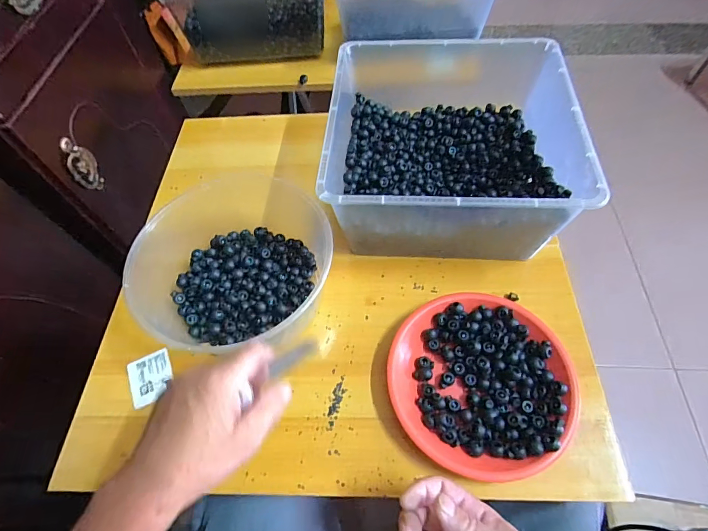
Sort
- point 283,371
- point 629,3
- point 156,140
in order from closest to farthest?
point 283,371 < point 156,140 < point 629,3

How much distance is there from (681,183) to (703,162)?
0.374ft

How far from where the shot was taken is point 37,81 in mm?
485

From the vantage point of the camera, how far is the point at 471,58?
683mm

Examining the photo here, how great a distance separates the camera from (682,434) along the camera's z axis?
831mm

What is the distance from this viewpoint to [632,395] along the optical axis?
0.951 m

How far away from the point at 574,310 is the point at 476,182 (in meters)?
0.211

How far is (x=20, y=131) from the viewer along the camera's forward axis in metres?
0.470

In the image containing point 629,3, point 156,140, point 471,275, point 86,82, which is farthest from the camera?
point 629,3

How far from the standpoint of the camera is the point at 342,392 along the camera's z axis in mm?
442

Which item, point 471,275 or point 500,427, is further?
point 471,275

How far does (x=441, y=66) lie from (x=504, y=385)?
0.566 m

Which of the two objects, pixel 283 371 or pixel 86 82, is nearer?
pixel 283 371

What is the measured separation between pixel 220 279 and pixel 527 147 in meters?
0.452

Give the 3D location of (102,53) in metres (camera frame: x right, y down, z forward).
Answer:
(-0.381, -0.321, 0.585)

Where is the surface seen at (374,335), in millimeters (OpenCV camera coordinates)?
(25, 86, 474)

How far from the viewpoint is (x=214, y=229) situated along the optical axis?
0.550 m

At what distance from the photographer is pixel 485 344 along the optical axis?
17.19 inches

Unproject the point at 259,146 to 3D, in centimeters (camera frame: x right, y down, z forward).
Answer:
(-15.7, -19.9, 64.6)

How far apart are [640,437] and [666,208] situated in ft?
3.056

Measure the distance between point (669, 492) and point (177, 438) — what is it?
1.098 meters

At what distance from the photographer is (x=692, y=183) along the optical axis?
4.279 ft

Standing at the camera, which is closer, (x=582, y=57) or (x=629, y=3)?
(x=582, y=57)
